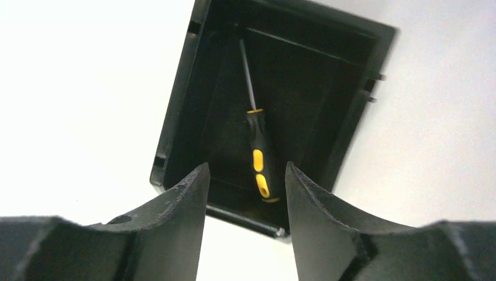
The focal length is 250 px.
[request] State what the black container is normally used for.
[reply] Holding or storing items
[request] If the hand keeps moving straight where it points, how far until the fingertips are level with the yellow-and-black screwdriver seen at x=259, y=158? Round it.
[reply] about 2 in
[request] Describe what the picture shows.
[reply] A black and yellow screwdriver lies in an open black tray on a white surface, with two dark gripper fingers at the bottom of the view.
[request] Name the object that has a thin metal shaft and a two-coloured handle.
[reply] A screwdriver
